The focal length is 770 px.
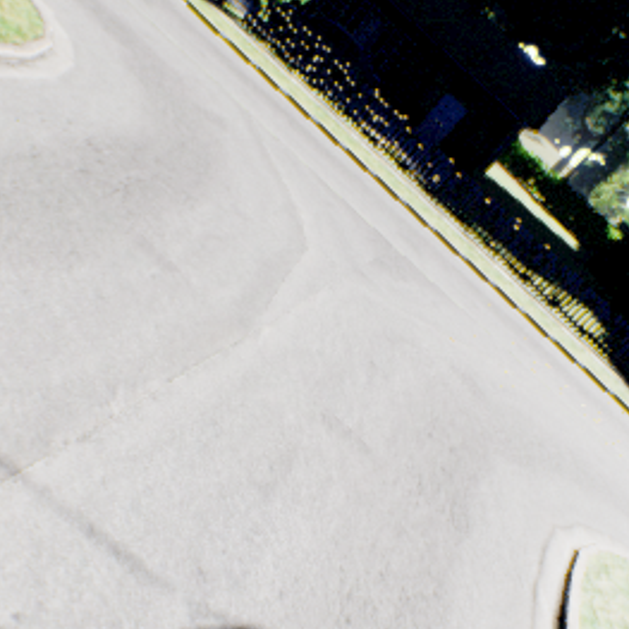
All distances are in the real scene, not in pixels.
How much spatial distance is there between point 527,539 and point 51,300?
591cm

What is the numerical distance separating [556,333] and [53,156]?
15.0m

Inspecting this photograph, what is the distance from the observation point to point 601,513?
11310 millimetres

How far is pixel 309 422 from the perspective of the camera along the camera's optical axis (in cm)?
742

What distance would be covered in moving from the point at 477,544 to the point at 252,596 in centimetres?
357

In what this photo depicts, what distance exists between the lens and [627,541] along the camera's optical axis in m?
11.1

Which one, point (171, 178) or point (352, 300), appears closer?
point (171, 178)

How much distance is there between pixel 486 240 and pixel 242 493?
20.7m

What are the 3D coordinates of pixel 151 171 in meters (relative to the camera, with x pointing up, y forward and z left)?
(1.75, 9.72, 2.02)

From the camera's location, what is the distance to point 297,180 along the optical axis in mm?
14275

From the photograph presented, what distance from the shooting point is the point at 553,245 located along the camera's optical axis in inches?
1602

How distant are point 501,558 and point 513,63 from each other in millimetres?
32131

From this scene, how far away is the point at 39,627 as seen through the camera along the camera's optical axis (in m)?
3.80

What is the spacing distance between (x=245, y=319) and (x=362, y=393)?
1.66 metres

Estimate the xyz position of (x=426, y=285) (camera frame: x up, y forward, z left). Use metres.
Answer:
(0.51, 14.85, -2.18)

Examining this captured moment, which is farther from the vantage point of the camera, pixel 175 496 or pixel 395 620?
pixel 395 620

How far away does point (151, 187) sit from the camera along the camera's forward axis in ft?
30.6

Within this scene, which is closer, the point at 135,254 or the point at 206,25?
the point at 135,254

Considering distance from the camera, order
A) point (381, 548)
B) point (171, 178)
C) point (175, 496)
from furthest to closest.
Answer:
point (171, 178) > point (381, 548) > point (175, 496)

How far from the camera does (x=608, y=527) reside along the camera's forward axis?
1102 centimetres

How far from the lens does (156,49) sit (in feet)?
48.1

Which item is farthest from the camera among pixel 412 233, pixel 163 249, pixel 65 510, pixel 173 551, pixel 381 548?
pixel 412 233

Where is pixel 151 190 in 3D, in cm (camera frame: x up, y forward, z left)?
(145, 927, 193)
